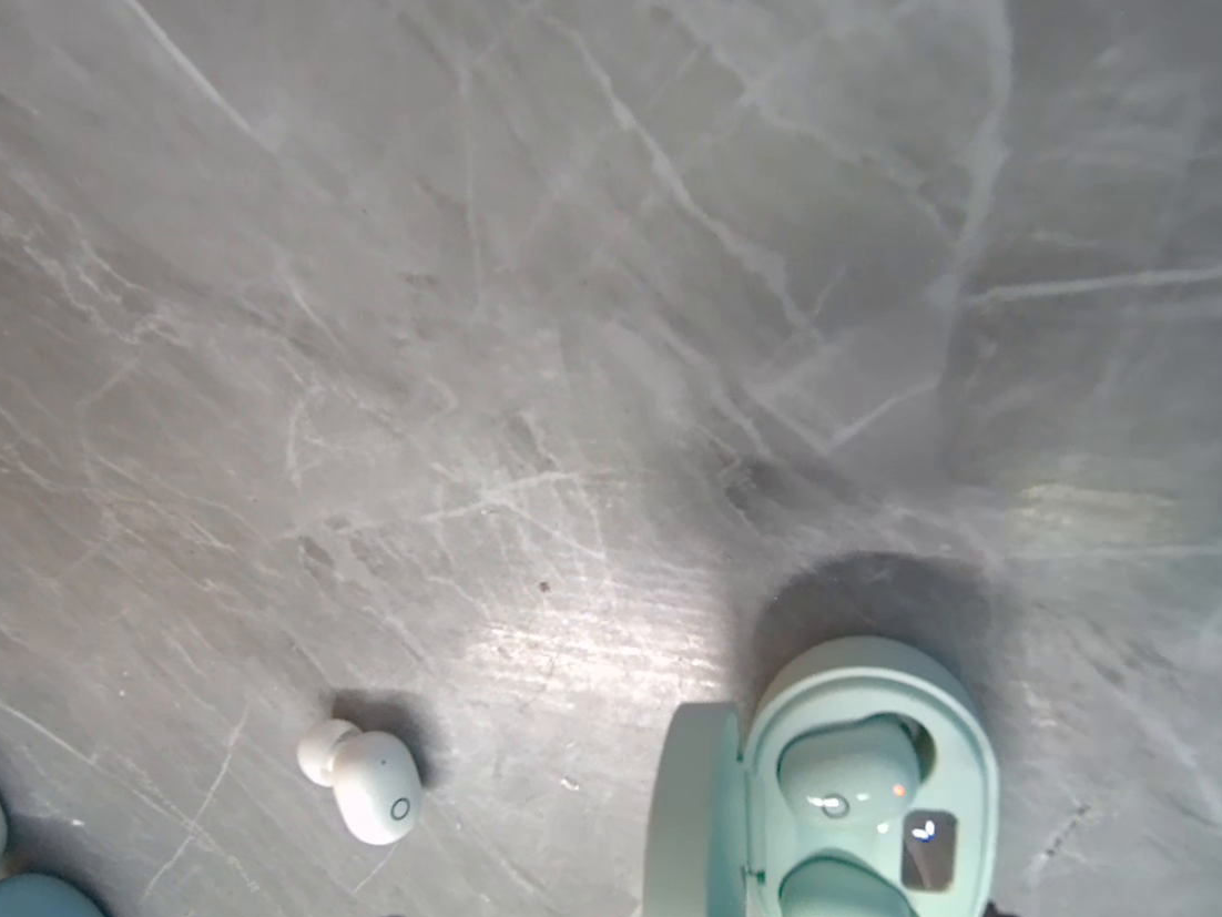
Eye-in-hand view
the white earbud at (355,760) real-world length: 2.7cm
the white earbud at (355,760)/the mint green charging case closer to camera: the mint green charging case
